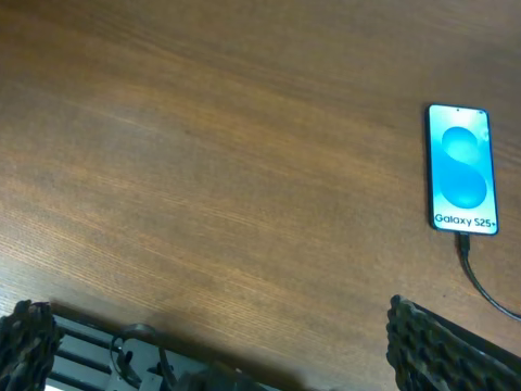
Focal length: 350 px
Prompt: Tool tip moves 20 centimetres along its heading. Still short of the phone at pixel (459, 140) afterwards?
Response: yep

Prompt: Is the phone at pixel (459, 140) rightward of where the gripper currently is?
Response: yep

